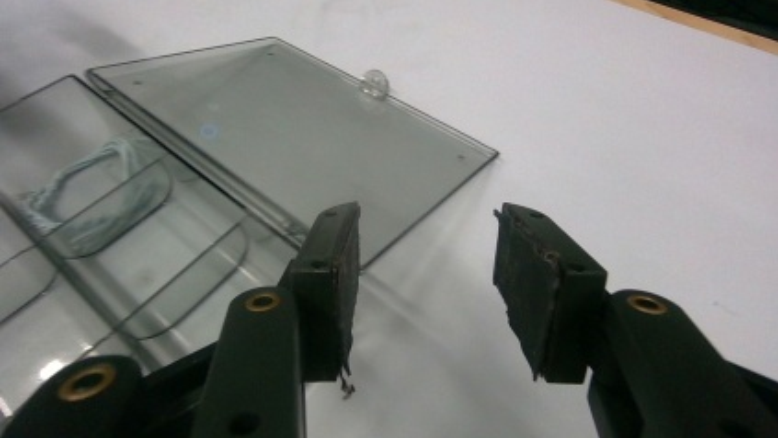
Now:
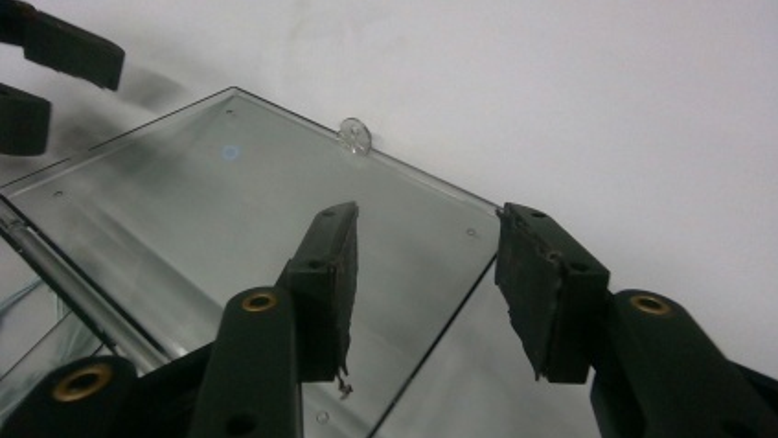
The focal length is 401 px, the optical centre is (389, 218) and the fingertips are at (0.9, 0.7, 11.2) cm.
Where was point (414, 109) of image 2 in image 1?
[425, 72]
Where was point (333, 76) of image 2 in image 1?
[360, 40]
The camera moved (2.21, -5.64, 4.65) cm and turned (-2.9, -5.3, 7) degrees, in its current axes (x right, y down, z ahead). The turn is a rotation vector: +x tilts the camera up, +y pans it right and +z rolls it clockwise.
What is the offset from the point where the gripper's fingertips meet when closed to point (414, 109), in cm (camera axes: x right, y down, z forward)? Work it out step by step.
Match in image 1: (425, 72)
Lens distortion: small
With the camera's turn undone = (425, 72) rotated by (2.9, 5.3, -7) degrees = (444, 41)
Parallax in y = 41 − 109 = -68 px
Pixels from centre = 41 − 218 = -177 px
Depth = (focal length × move down − pixels from centre × move ahead) / parallax = (401 × (-5.64) − (-177) × 4.65) / (-68) = (-2261.64 − (-823.05)) / (-68) = -1438.59 / (-68) = 21.2 cm
Right of the camera = (x − centre x) × depth / focal length = (414 − 389) × 21.2 / 401 = 1.3 cm
Down from the camera = (y − centre y) × depth / focal length = (109 − 218) × 21.2 / 401 = -5.8 cm
Offset = (right, down, depth) − fingertips = (1.3, -5.8, 21.2) − (0.9, 0.7, 11.2) = (0.4, -6.5, 10.0) cm
Between the fingers? no
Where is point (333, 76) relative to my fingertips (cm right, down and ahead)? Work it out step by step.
Match in image 1: (360, 40)
Lens distortion: small
With the camera's turn undone = (360, 40) rotated by (2.9, 5.3, -7) degrees = (374, 19)
Parallax in y = 19 − 76 = -57 px
Pixels from centre = 19 − 218 = -199 px
Depth = (focal length × move down − pixels from centre × move ahead) / parallax = (401 × (-5.64) − (-199) × 4.65) / (-57) = (-2261.64 − (-925.35)) / (-57) = -1336.29 / (-57) = 23.4 cm
Right of the camera = (x − centre x) × depth / focal length = (333 − 389) × 23.4 / 401 = -3.3 cm
Down from the camera = (y − centre y) × depth / focal length = (76 − 218) × 23.4 / 401 = -8.3 cm
Offset = (right, down, depth) − fingertips = (-3.3, -8.3, 23.4) − (0.9, 0.7, 11.2) = (-4.2, -9.0, 12.2) cm
Between the fingers? no
